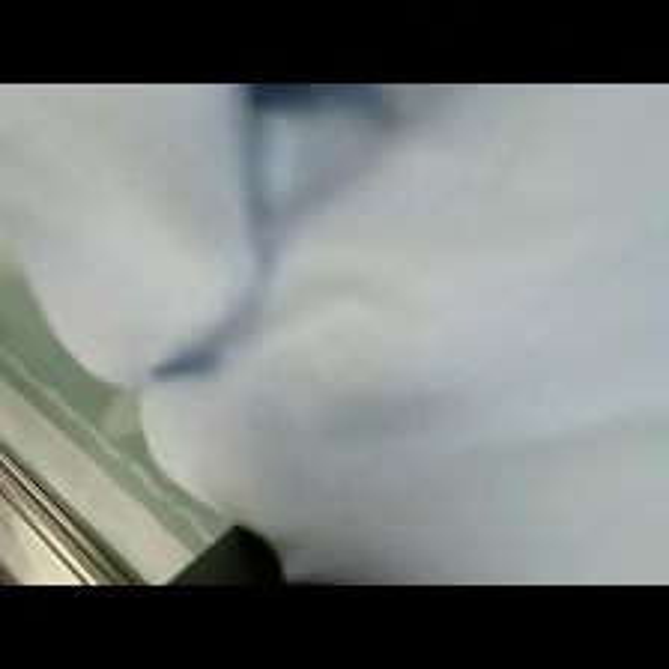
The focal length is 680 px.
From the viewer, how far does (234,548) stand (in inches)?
5.80

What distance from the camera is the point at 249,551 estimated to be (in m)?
0.146
